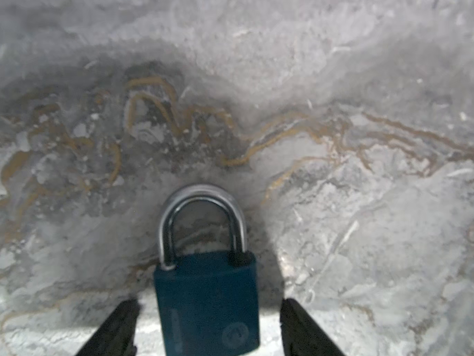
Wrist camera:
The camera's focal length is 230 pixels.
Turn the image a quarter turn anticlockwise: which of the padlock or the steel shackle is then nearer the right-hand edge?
the padlock
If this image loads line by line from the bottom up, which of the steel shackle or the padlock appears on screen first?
the padlock
